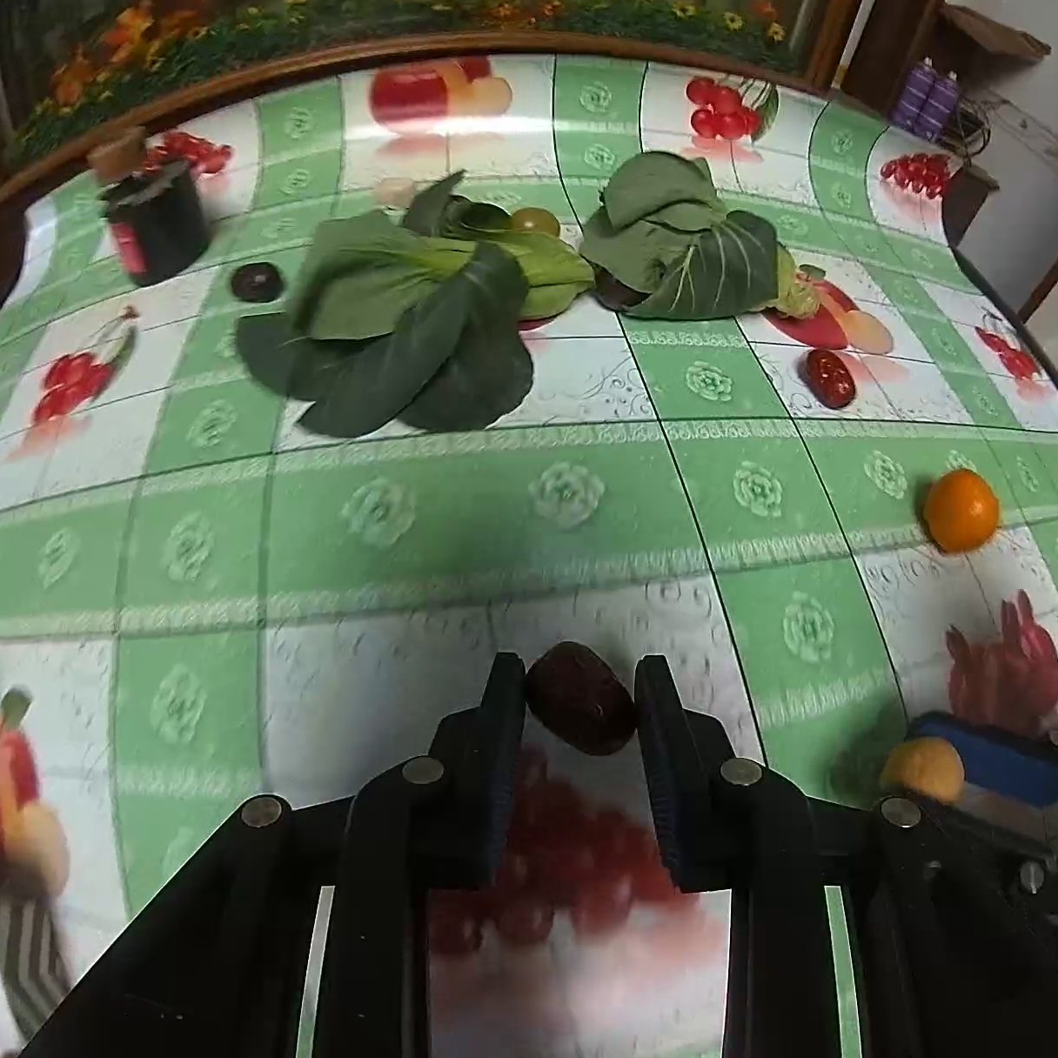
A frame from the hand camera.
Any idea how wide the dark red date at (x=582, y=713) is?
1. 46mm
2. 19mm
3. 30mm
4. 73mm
2
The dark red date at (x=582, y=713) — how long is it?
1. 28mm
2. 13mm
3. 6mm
1
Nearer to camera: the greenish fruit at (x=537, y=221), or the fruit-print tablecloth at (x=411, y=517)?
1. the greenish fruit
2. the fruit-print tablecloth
2
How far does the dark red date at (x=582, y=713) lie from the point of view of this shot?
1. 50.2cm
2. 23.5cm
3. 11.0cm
3
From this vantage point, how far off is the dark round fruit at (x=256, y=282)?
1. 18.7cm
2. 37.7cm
1
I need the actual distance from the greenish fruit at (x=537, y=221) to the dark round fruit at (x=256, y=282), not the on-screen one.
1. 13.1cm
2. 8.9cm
1
